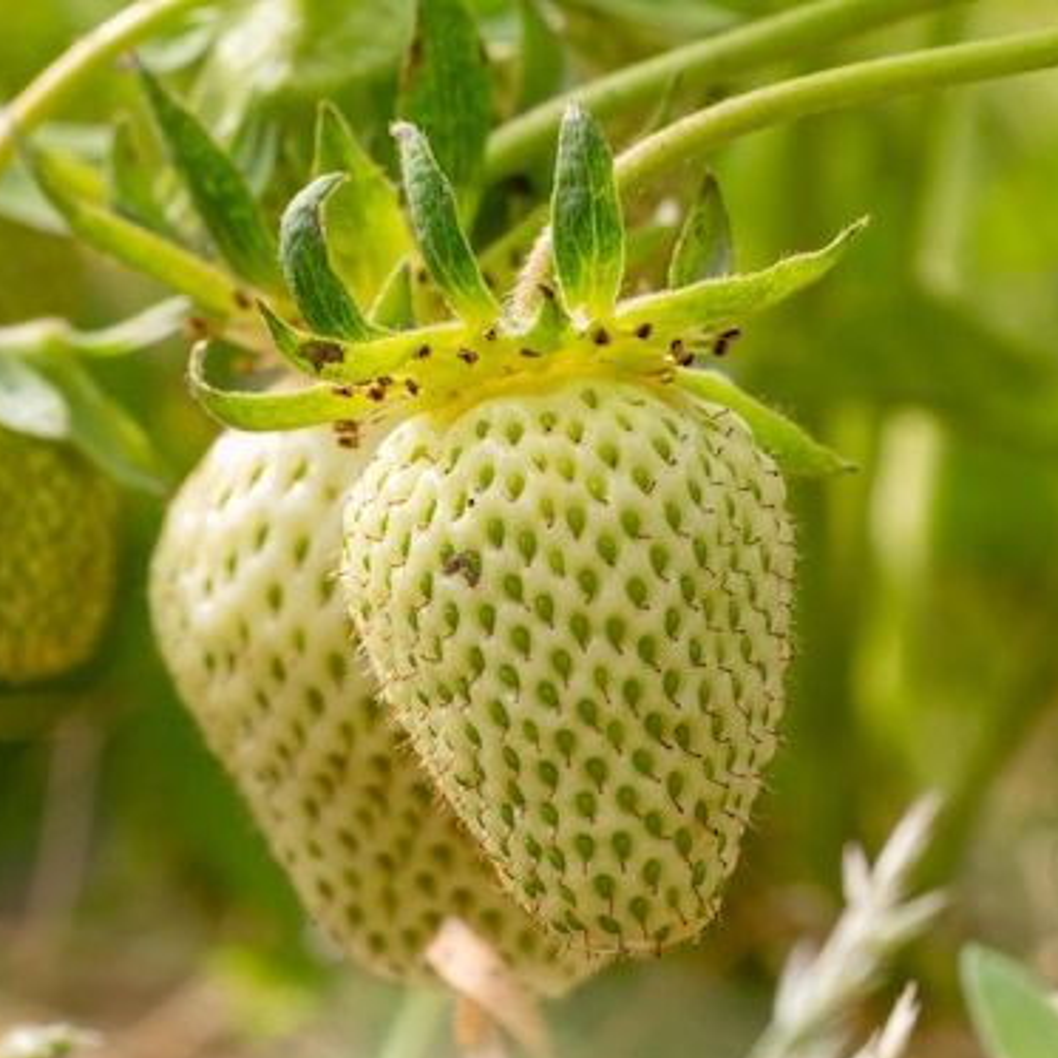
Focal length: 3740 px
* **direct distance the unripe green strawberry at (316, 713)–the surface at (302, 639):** 5 mm.
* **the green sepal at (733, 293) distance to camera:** 188 mm.
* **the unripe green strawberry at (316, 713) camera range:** 216 mm.
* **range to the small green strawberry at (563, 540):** 185 mm.
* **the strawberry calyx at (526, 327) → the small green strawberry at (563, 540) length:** 11 mm.
